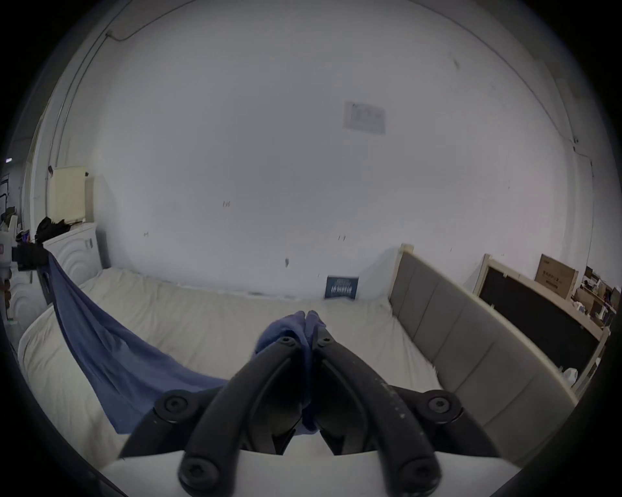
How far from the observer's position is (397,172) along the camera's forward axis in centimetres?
84.6

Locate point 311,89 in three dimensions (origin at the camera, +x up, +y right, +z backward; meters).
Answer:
(0.821, 0.000, -0.711)

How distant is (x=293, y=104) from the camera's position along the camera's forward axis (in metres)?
0.735

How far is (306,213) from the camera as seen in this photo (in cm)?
89.9

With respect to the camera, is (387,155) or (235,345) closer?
(235,345)

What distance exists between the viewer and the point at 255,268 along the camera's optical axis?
0.967 m

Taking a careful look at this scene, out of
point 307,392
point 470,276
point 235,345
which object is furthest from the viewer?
point 470,276

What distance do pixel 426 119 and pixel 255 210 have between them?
1.109 meters

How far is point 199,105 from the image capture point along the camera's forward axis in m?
0.695

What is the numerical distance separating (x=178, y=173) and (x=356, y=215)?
1.015 meters

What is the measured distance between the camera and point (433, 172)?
2.752ft

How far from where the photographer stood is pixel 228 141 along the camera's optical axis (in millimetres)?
779

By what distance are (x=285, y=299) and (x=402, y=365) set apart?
25.53 inches

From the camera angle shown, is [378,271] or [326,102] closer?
[326,102]

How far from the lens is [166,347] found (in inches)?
18.10

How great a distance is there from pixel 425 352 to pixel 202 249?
1170mm

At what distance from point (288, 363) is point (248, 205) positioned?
0.904m

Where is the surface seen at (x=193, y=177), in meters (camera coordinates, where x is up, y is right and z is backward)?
(0.390, -0.638, -0.820)

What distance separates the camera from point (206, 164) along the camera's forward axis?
0.806 meters

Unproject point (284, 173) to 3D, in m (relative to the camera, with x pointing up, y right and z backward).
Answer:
(0.370, -0.128, -0.841)

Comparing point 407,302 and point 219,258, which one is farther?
point 219,258

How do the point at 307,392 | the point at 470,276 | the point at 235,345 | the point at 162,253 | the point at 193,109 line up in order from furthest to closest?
the point at 470,276, the point at 162,253, the point at 193,109, the point at 235,345, the point at 307,392

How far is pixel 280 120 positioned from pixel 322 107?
219 mm
